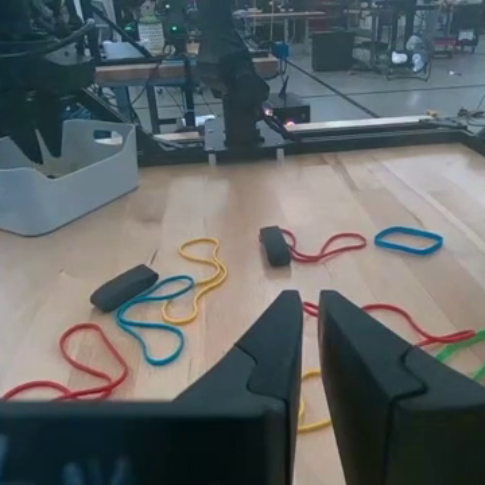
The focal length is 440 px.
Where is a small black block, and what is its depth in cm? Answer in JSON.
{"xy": [134, 280], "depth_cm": 37.7}
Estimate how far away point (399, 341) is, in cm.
7.6
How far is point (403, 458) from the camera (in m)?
0.060
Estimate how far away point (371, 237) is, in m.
0.460
